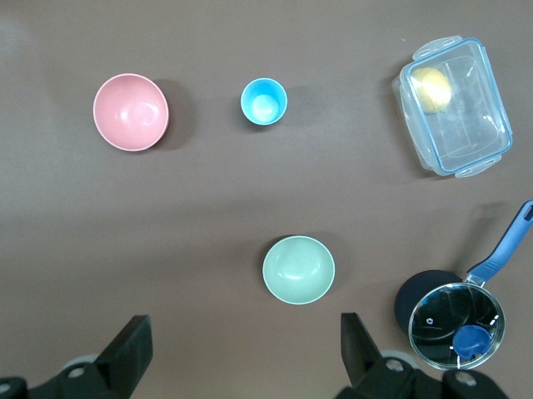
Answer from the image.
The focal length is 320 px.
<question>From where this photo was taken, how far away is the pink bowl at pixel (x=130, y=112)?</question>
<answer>Approx. 60.4 centimeters.</answer>
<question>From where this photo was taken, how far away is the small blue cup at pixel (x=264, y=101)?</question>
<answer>Approx. 60.7 centimeters.</answer>
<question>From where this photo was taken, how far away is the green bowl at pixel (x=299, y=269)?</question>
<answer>Approx. 65.5 centimeters.</answer>
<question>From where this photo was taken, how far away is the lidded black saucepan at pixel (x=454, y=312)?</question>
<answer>Approx. 61.1 centimeters.</answer>
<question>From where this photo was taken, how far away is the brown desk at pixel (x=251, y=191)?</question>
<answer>Approx. 63.9 centimeters.</answer>
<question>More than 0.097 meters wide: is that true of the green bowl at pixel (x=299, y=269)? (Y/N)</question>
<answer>Y.</answer>
